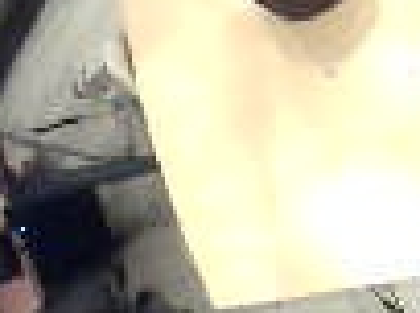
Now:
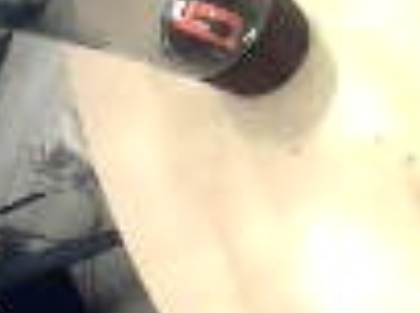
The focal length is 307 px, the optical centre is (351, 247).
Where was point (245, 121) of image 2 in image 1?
[286, 44]
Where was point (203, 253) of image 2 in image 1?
[231, 166]
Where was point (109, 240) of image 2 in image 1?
[141, 164]
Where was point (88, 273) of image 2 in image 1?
[116, 198]
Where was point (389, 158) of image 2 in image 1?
out of view
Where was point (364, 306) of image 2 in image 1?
[377, 235]
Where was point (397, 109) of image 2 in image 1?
out of view
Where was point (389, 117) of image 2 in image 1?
out of view
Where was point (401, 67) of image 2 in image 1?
out of view
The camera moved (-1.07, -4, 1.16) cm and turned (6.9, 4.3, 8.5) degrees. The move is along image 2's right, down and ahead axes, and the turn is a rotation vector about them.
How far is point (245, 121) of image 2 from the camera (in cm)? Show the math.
In image 1: (286, 44)
Lens distortion: too large to triangulate
Depth ~ 30.7 cm
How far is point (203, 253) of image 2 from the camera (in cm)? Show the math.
In image 1: (231, 166)
Lens distortion: too large to triangulate
Depth ~ 35.4 cm
